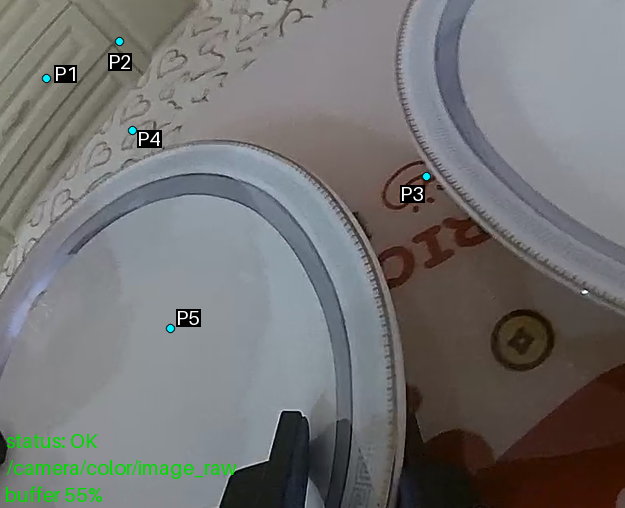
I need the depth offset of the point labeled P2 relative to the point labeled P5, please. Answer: 4.5 ft
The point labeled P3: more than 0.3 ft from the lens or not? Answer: Yes
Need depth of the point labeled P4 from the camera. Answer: 3.8 ft
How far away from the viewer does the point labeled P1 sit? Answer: 4.7 ft
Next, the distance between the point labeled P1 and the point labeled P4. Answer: 2.0 ft
